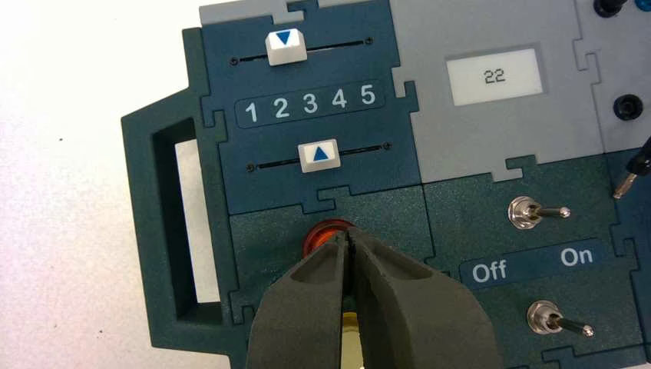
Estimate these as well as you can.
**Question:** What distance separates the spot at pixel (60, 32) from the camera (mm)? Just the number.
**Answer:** 249

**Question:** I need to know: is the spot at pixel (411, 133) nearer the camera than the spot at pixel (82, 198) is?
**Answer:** yes

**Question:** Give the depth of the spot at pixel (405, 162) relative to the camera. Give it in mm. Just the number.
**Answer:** 171

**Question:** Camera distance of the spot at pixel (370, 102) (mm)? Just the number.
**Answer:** 172

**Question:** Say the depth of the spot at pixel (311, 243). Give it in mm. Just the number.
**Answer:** 164

